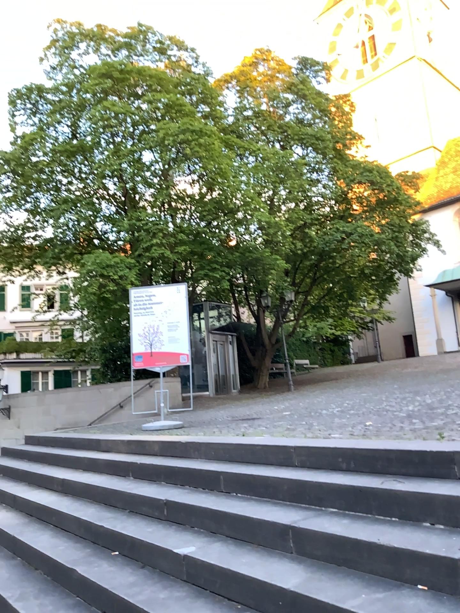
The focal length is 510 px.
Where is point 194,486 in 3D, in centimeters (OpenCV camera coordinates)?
(-27, 143, 392)

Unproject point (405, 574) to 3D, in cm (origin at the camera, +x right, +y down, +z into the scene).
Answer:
(73, 114, 211)

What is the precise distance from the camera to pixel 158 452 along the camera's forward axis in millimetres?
4824

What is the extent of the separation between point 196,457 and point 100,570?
4.38ft

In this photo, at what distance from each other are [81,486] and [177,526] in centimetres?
170

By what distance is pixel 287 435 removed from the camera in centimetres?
396

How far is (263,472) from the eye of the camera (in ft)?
11.0

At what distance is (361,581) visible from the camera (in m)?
2.14

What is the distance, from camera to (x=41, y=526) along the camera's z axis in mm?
4273

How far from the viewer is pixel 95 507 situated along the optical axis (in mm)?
4156

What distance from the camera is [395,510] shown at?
253cm

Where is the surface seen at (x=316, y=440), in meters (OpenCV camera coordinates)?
(0.60, 0.96, 3.47)

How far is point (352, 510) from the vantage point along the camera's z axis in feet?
8.93

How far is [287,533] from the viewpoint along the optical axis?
262 centimetres
